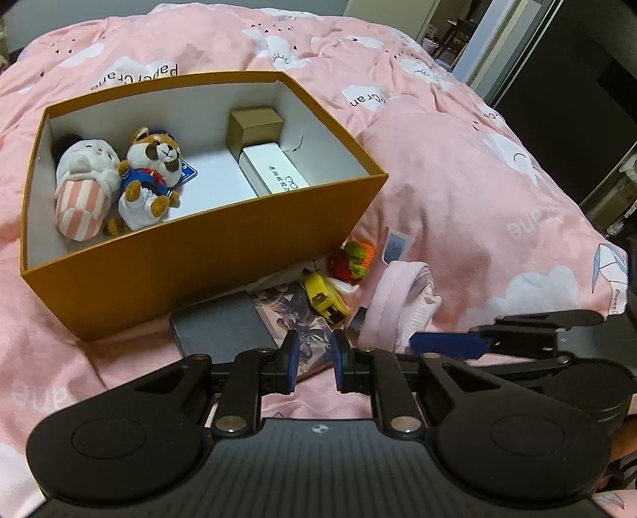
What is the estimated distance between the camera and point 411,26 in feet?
5.757

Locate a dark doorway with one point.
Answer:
(557, 79)

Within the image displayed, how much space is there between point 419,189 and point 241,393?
279 millimetres

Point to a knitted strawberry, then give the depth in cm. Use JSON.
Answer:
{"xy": [352, 259], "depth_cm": 31.8}

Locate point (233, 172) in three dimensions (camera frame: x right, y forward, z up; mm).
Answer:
(-108, 356, 121)

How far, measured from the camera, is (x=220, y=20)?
0.433 meters

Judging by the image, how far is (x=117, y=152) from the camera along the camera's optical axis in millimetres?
277

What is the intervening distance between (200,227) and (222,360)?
10.6 cm

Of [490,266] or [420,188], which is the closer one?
[490,266]

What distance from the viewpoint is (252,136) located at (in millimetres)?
341

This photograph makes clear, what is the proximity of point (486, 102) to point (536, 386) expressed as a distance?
2.277m

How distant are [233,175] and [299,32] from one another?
1.887 ft

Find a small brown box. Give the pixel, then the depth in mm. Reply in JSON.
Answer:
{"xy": [255, 128], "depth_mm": 333}

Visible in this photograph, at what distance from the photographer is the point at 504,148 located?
41.1 cm

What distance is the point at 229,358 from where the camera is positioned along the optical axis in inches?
8.66

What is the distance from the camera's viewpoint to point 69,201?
0.196 meters

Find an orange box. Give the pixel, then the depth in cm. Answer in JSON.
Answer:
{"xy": [198, 263], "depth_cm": 20.9}

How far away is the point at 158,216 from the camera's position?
0.826 feet

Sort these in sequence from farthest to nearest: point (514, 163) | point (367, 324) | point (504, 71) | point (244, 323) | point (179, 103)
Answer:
point (504, 71)
point (514, 163)
point (179, 103)
point (244, 323)
point (367, 324)

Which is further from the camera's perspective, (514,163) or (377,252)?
(514,163)

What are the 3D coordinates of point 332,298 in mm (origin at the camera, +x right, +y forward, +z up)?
(13, 278, -30)

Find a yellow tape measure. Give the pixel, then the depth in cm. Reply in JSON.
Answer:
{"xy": [323, 298], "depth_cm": 27.9}

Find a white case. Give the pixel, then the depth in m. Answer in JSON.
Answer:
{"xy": [274, 169], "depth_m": 0.339}
